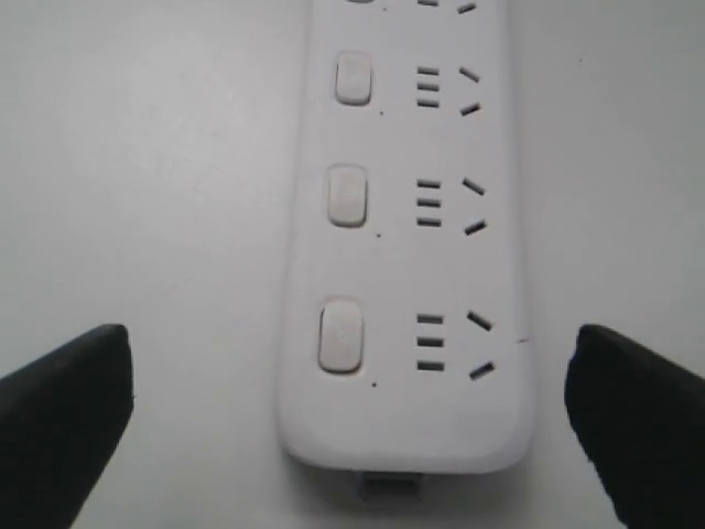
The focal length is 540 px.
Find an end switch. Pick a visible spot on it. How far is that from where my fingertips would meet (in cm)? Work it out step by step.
Where the fingertips would meet: pixel (358, 384), depth ≈ 12.0 cm
End switch: pixel (339, 336), depth ≈ 14.6 cm
Forward = object depth − fingertip depth = 14.6 − 12.0 = 2.6 cm
Right of the fingertips ≈ -0.5 cm
Down from the fingertips ≈ -0.6 cm
Total distance = √(forward² + right² + down²) = √(2.6² + (-0.5)² + (-0.6)²) = 2.7 cm
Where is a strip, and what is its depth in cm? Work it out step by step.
Location: (408, 277)
Opposite edges: (292, 236), (519, 236)
Apparent size = 519 − 292 = 227 px
Real size ≈ 6.9 cm
Distance = focal length × real size / apparent size = 540 × 6.9 / 227 = 16.4 cm
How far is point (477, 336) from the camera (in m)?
0.151
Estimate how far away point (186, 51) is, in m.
0.209
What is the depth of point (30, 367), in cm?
9.4
